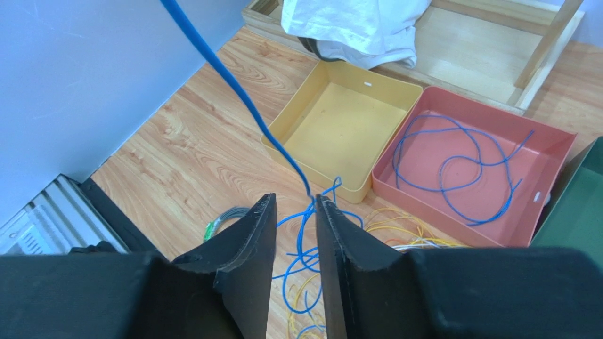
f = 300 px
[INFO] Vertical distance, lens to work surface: 18 inches
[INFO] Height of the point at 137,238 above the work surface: 0 inches
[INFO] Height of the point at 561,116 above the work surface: 0 inches
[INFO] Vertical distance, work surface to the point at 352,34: 7 inches
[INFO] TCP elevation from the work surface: 12 inches
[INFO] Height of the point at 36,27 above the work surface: 9 inches
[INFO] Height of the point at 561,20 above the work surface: 5 inches
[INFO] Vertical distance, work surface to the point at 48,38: 8 inches
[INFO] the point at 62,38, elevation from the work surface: 7 inches
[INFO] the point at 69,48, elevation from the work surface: 7 inches
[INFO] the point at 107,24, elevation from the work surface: 6 inches
